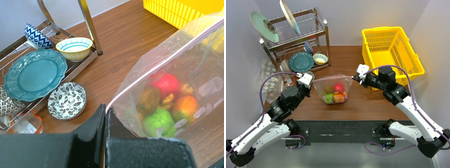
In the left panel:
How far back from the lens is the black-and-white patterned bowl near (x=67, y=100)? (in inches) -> I'd estimate 17.3 in.
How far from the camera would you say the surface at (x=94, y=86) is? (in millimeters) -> 467 mm.
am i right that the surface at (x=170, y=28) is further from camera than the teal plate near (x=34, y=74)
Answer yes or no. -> Yes.
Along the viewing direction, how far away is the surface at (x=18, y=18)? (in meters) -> 0.528 m or so.
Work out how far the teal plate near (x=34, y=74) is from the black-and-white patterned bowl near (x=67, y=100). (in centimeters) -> About 14.6 cm apart.
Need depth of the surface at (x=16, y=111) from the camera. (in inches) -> It's 15.1 in away.
